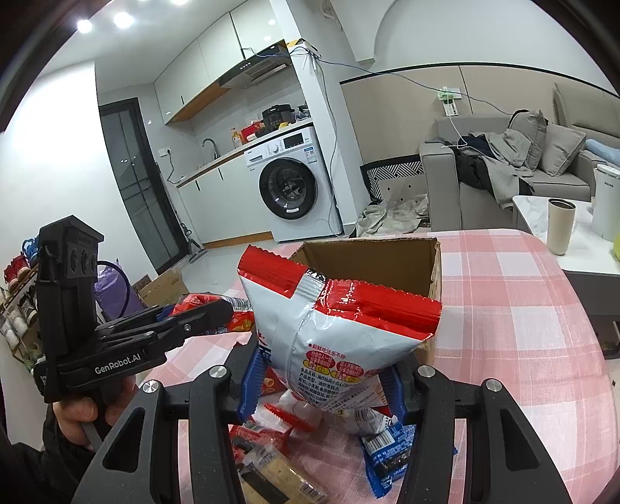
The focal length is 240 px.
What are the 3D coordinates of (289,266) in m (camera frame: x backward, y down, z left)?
(-0.094, -0.001, 0.012)

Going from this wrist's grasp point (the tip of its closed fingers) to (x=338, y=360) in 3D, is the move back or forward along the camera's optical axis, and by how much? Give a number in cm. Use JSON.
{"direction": "back", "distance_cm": 4.8}

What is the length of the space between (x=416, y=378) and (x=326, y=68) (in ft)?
7.51

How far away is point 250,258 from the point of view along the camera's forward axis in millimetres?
98

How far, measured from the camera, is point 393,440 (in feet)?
0.59

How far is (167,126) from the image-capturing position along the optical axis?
238.1 centimetres

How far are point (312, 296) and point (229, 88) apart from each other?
3340 mm

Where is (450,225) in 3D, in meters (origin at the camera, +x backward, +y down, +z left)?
(-1.397, -0.282, -0.861)

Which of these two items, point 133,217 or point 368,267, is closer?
point 368,267

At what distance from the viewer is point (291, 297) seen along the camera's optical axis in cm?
8.9

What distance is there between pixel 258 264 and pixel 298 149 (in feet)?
6.16

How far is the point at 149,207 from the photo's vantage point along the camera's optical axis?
7.870ft

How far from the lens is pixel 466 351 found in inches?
10.44

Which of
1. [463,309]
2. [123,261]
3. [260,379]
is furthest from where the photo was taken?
[123,261]

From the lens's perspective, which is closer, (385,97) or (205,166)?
(385,97)

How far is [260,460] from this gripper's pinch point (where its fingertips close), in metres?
0.18

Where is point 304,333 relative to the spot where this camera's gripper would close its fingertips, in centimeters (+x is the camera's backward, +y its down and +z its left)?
(4.5, -1.3, 0.7)

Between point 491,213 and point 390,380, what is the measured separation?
160.8cm

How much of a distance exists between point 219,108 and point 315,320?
3.48 m

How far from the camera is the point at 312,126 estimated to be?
1.61 meters

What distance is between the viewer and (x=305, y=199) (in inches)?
75.77

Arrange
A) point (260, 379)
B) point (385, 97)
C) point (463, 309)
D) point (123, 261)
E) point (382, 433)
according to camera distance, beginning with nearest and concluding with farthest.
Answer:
1. point (260, 379)
2. point (382, 433)
3. point (463, 309)
4. point (123, 261)
5. point (385, 97)

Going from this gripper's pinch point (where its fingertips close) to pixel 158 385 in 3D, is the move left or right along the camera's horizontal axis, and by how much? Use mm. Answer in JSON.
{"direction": "left", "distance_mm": 60}

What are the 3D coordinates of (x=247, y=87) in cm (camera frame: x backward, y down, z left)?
(-216.9, -219.0, 88.3)

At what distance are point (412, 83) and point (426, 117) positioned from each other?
1.228 ft

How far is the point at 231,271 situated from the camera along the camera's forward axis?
224.2 cm

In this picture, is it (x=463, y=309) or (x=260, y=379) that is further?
(x=463, y=309)
